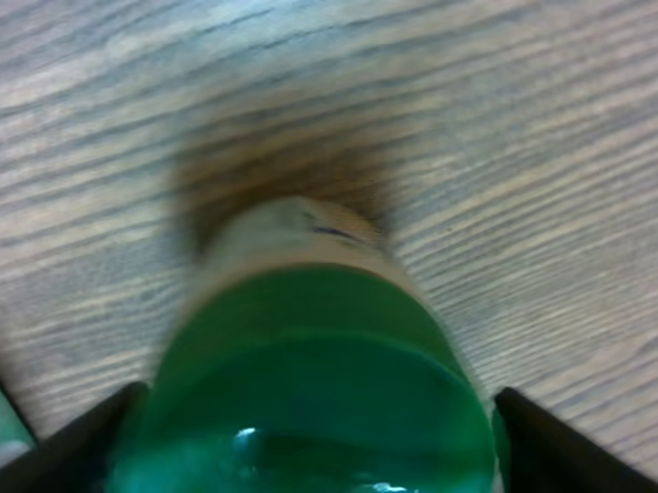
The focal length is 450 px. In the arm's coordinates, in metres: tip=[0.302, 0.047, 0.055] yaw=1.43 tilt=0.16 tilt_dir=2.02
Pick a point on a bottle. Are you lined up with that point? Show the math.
Bottle: pixel (313, 397)
Spot straight below the gripper: (308, 284)
Offset right in the image ≈ -0.006 m
Offset up in the image ≈ 0.019 m, ignoring height (the point only appears below the landing spot because of the viewpoint)
Image right, in the arm's axes = (cos(yaw), sin(yaw)) = (cos(1.43), sin(1.43)) = (0.140, 0.990)
Image up, in the arm's axes = (-sin(yaw), cos(yaw)) = (-0.990, 0.140)
Move = offset right * image right + offset up * image up = -0.006 * (0.140, 0.990) + 0.019 * (-0.990, 0.140) = (-0.020, -0.003) m
New position = tip + move = (0.302, 0.047) + (-0.020, -0.003) = (0.282, 0.044) m
Length of the move = sqrt((-0.020)^2 + (-0.003)^2) = 0.02022 m
Lined up (within 0.02 m)? 0.02022 >= 0.02, so no
